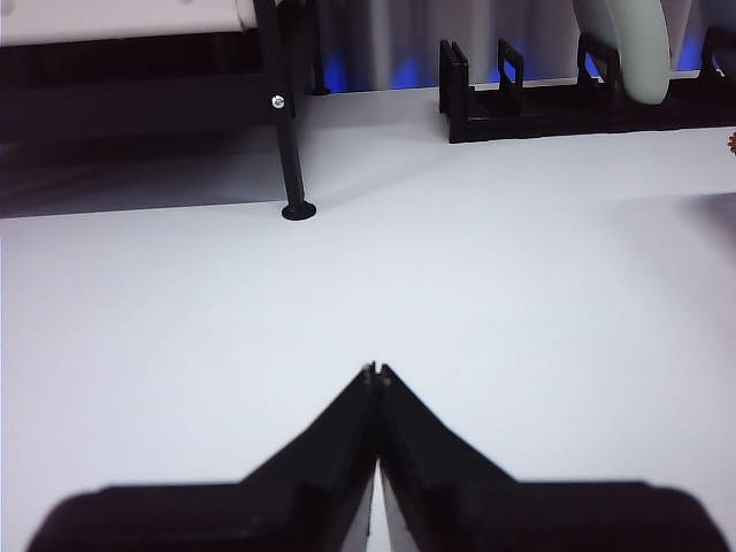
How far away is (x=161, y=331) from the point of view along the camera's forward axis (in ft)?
1.042

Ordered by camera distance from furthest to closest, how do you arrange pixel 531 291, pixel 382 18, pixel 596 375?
pixel 382 18 → pixel 531 291 → pixel 596 375

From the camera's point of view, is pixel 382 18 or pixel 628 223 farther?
pixel 382 18

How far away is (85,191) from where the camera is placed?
493 millimetres

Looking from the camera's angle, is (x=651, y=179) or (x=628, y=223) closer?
(x=628, y=223)

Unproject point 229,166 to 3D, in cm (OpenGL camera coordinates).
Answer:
(-14.8, 11.1, -52.5)

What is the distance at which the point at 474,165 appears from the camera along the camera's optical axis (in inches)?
19.50

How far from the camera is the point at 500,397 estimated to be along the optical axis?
10.27 inches

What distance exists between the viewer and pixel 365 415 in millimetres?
103

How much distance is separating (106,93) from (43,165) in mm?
271

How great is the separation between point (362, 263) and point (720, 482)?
23.4cm

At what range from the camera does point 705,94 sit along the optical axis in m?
0.561

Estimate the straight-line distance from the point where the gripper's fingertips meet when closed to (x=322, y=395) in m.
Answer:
0.143

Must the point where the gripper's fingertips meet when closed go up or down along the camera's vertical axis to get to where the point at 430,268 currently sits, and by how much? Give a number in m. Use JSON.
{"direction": "up", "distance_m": 0.033}

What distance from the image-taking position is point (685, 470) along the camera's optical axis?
22.3cm

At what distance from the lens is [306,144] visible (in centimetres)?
56.6

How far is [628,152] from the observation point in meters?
0.497

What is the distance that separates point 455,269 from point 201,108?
0.676ft

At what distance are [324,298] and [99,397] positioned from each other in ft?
0.448

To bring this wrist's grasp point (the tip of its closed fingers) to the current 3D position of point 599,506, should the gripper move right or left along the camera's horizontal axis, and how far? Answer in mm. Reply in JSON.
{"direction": "right", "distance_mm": 23}

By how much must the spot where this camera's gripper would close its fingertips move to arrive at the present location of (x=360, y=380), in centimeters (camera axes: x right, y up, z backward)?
(-0.4, 0.3, 1.4)

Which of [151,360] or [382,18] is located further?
[382,18]

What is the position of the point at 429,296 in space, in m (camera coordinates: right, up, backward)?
(0.034, -0.012, -0.332)

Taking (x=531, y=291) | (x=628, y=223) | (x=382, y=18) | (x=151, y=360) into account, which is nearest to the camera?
(x=151, y=360)

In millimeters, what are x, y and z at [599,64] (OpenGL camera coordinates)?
(237, 225, -557)

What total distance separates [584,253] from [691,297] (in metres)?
0.071

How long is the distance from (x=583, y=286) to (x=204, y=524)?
31.6cm
